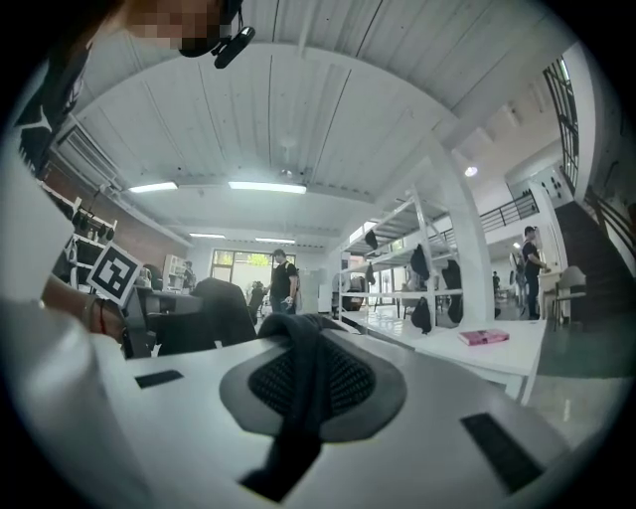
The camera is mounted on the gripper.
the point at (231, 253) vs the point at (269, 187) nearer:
point at (269, 187)
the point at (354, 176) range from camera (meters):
2.29
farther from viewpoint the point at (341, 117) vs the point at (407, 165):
point at (407, 165)
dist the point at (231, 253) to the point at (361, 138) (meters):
5.26
